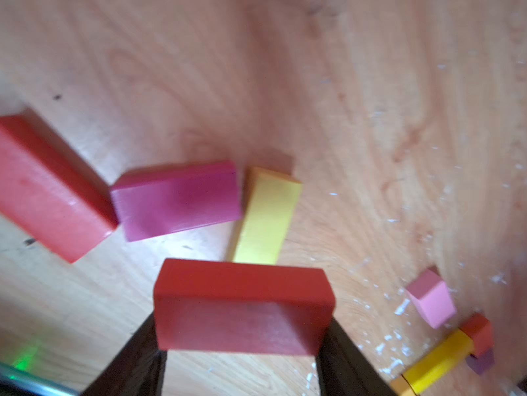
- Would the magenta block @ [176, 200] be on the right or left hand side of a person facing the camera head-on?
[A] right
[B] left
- [A]
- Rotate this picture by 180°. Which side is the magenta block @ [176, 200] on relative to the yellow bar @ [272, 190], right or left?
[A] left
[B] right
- [B]
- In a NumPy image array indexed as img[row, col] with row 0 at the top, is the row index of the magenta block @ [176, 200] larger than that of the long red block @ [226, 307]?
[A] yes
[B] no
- [B]
